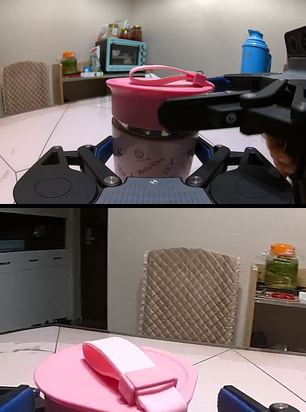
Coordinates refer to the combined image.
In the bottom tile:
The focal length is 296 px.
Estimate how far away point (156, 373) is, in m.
0.125
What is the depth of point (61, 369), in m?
0.143
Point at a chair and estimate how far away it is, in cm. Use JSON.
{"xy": [190, 298], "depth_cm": 122.4}
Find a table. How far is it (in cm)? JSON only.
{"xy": [302, 389], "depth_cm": 40.6}
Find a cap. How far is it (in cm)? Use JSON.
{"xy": [109, 408], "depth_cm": 11.6}
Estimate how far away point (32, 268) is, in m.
2.674
